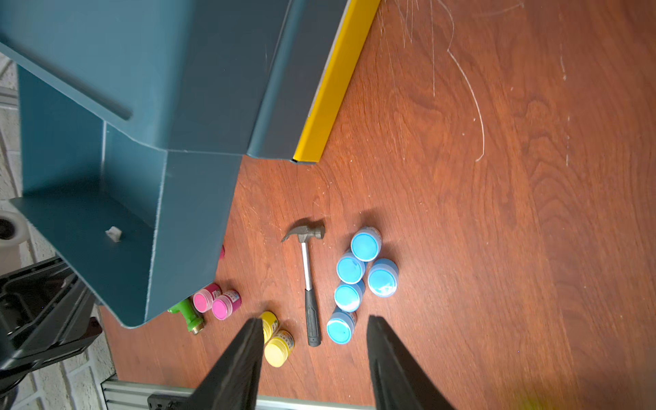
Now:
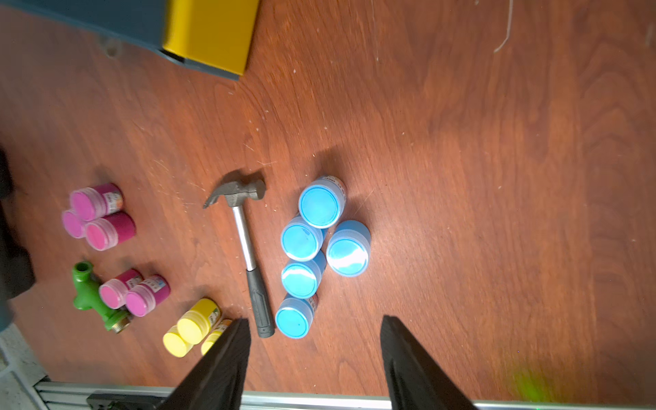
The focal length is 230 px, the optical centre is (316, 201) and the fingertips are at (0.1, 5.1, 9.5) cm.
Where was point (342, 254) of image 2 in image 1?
[378, 281]
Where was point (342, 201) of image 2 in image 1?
[379, 244]
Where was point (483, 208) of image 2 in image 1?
[478, 257]
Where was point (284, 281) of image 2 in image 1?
[336, 297]
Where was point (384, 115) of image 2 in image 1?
[408, 192]
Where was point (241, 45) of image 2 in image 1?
[321, 146]
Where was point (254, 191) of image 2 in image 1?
[318, 233]
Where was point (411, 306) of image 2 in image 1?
[429, 328]
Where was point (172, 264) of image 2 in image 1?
[247, 282]
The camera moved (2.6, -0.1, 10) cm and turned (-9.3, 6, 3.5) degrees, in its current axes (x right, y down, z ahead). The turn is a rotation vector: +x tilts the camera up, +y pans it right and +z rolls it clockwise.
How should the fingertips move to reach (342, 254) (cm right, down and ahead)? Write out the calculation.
Same point in image 1: (378, 281)
Lens distortion: small, but non-square pixels can throw off triangulation
Depth by eye ~ 17.2 cm
Right of the camera ~ 1.9 cm
Down from the camera ~ 3.7 cm
Offset = (right, down, depth) - fingertips = (1.9, 3.7, 17.2) - (0.1, 5.1, 9.5) = (1.8, -1.4, 7.7) cm
Between the fingers? no
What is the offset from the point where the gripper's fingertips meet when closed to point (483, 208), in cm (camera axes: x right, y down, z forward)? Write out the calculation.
Same point in image 1: (478, 257)
Lens distortion: small
Without the rotation = (478, 257) rotated by (9.3, -6, -3.5) degrees = (443, 208)
Disparity in x = 443 - 483 = -40 px
Pixels from centre = 443 - 316 = 127 px
Depth = (focal length * move right - pixels from centre * move ahead) / disparity = (230 * 2.6 - 127 * 10) / (-40) = (598 - 1270) / (-40) = -672 / (-40) = 16.8 cm
Right of the camera = (x - centre x) * depth / focal length = (483 - 316) * 16.8 / 230 = 12.2 cm
Down from the camera = (y - centre y) * depth / focal length = (208 - 201) * 16.8 / 230 = 0.5 cm
Offset = (right, down, depth) - fingertips = (12.2, 0.5, 16.8) - (0.1, 5.1, 9.5) = (12.1, -4.6, 7.3) cm
Between the fingers? no
